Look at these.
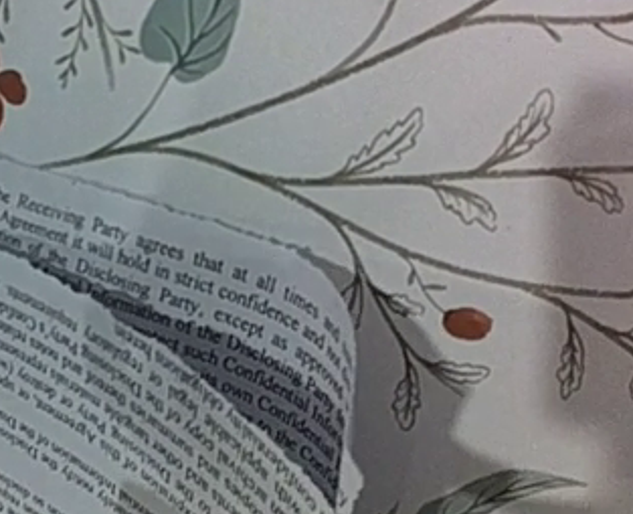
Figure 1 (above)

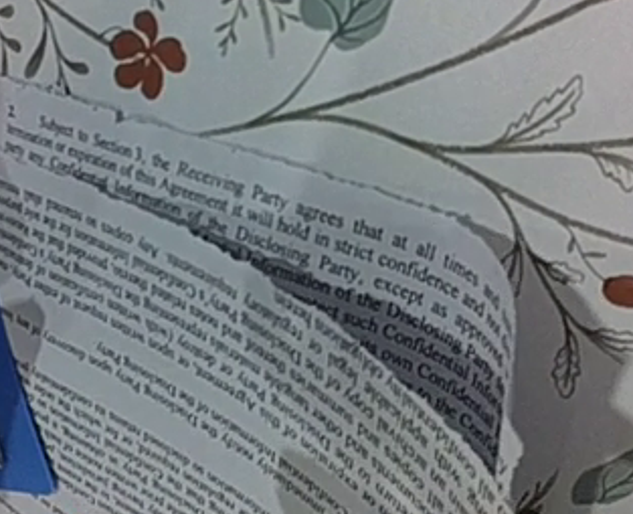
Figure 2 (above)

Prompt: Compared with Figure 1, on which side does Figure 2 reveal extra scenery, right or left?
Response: Left

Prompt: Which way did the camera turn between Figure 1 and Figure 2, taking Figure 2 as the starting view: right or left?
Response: Right

